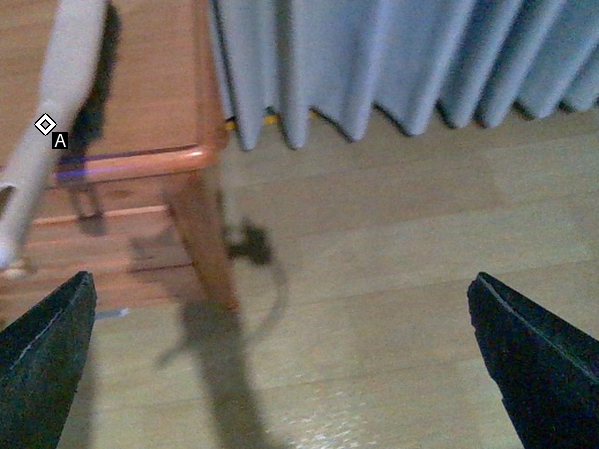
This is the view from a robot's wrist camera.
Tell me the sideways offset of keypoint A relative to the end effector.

5.1 inches to the left

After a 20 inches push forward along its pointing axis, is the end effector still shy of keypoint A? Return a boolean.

false

